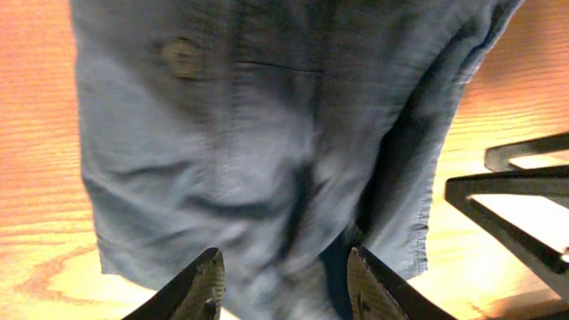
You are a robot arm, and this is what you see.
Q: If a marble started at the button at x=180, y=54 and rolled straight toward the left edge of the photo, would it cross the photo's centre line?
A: No.
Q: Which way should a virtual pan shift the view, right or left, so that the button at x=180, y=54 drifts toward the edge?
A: Right.
